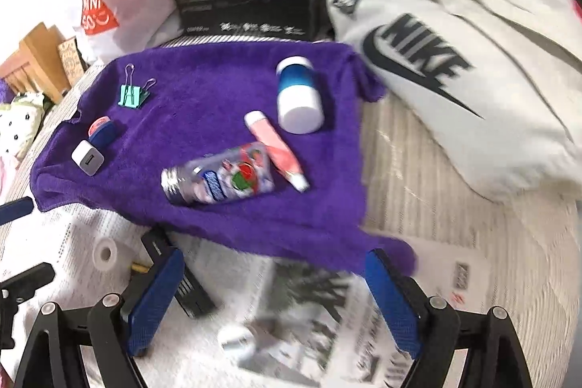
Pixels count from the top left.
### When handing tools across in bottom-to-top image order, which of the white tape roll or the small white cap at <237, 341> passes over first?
the small white cap

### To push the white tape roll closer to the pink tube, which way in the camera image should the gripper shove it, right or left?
right

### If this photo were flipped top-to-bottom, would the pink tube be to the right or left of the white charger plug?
right

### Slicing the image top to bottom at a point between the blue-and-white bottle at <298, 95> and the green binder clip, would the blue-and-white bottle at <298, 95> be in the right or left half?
right

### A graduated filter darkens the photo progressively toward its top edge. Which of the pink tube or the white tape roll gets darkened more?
the pink tube

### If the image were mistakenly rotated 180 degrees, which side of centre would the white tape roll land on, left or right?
right

